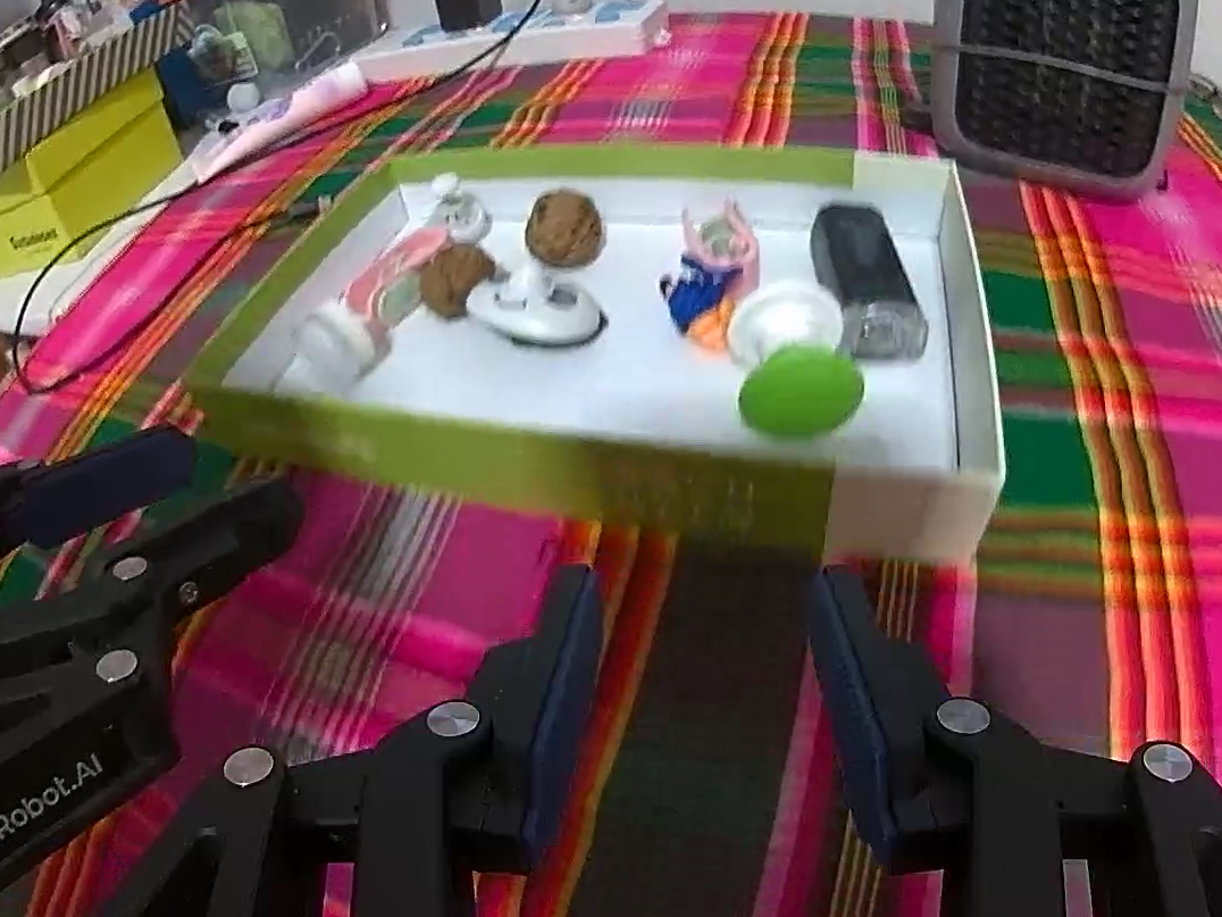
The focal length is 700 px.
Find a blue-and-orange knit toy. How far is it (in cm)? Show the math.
Position in the image: (701, 306)
Endpoints: (689, 340), (702, 266)
Size in the image = √((702 − 689)² + (340 − 266)²) = 75 px
Physical size ≈ 2.4 cm
Depth = focal length × physical size ÷ size in the image = 700 × 2.4 ÷ 75 = 22.4 cm
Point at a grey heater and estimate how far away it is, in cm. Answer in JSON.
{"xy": [1066, 13], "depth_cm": 22.2}
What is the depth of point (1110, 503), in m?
0.171
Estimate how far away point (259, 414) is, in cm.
18.0
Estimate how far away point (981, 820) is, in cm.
5.9
